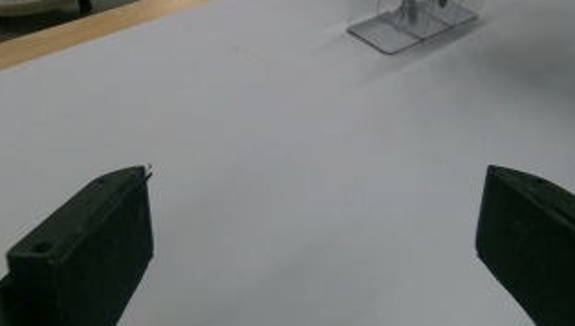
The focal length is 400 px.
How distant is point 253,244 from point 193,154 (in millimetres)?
82

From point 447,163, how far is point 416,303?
10.1cm

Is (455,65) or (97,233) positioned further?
(455,65)

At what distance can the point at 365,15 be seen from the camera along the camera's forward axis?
1.141 ft

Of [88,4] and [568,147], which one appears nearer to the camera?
[568,147]

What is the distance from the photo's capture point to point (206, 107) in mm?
300

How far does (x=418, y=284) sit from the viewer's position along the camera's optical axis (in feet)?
0.664

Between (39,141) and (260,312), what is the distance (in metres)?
0.202

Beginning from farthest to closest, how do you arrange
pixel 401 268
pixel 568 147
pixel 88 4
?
pixel 88 4 > pixel 568 147 > pixel 401 268

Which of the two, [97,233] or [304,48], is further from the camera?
[304,48]

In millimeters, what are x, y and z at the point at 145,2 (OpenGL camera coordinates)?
(-168, 190, -463)

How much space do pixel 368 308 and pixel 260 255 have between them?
0.201ft

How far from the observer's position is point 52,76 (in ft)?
1.077

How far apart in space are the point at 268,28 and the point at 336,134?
0.159m

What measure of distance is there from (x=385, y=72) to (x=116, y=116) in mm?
216

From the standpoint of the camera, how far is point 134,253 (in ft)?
0.282

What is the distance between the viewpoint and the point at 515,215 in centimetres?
8.5

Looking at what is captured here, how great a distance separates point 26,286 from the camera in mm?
60

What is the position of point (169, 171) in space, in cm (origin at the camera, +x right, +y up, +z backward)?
(-7.7, -0.5, -25.5)

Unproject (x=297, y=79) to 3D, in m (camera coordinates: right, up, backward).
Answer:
(0.008, 0.068, -0.324)

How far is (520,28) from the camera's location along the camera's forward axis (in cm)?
37.9

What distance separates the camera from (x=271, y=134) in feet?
0.915

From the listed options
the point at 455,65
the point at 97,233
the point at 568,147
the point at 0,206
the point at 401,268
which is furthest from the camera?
the point at 455,65
